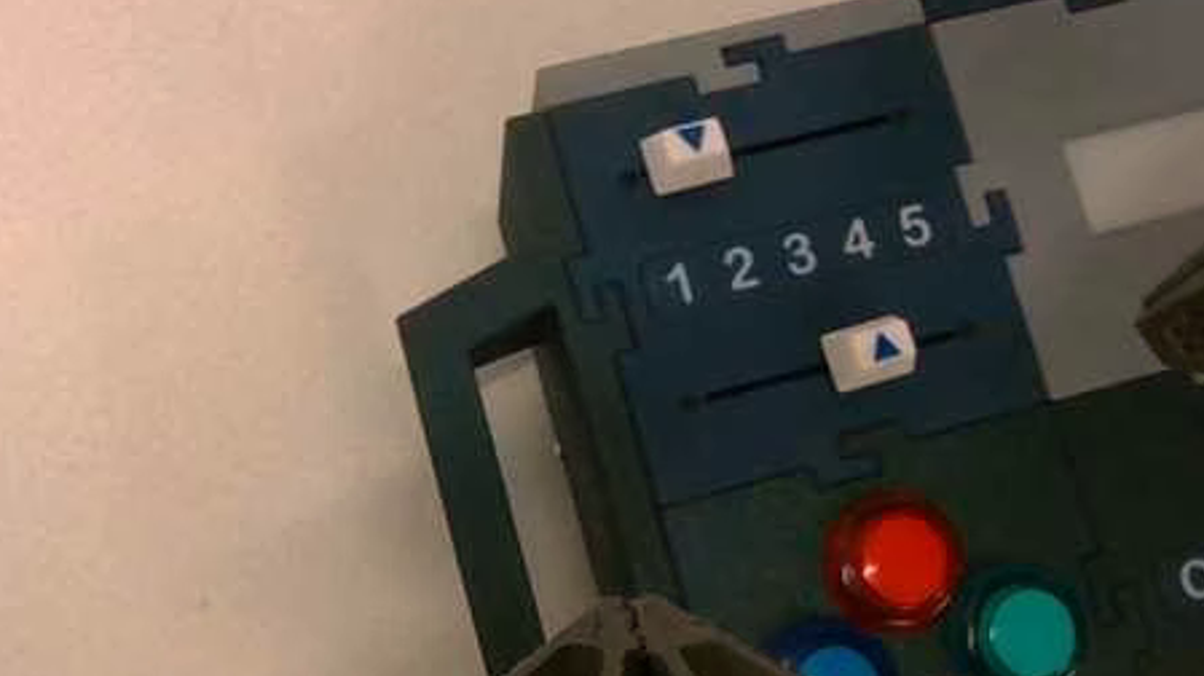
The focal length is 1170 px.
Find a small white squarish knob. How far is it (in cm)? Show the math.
Position in the image: (870, 352)
Edges: (828, 366), (915, 340)
Apparent size = sqrt((915 - 828)^2 + (366 - 340)^2) = 91 px
True size: about 2.0 cm
Depth = focal length * true size / apparent size = 1170 * 2.0 / 91 = 25.7 cm
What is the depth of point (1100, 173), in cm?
29.1
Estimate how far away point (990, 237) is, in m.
0.285
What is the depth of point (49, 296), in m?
0.350
